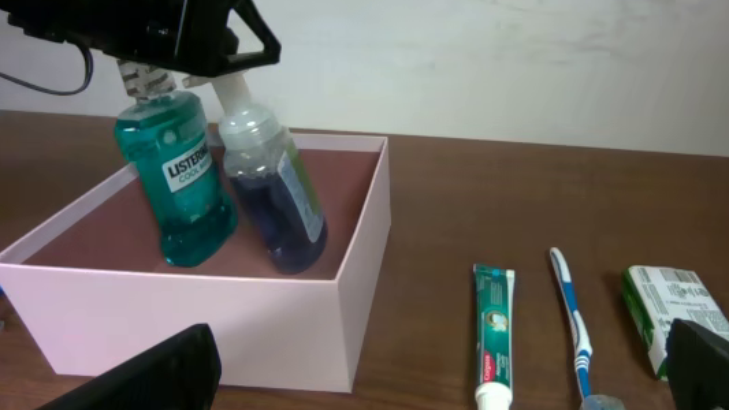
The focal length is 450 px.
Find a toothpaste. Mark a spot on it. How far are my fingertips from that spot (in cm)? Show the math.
Where the fingertips would meet: at (430, 348), depth ≈ 9.5 cm
Toothpaste: at (494, 280), depth ≈ 34.9 cm
Ahead = object depth − fingertip depth = 34.9 − 9.5 = 25.4 cm
Right of the fingertips ≈ 5.0 cm
Down from the fingertips ≈ 4.0 cm
Distance = √(ahead² + right² + down²) = √(25.4² + 5.0² + 4.0²) = 26.2 cm
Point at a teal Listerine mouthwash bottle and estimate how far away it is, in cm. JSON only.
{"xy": [163, 123], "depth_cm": 31.7}
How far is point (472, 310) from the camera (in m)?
0.342
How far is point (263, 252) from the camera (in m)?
0.396
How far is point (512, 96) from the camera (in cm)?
59.4
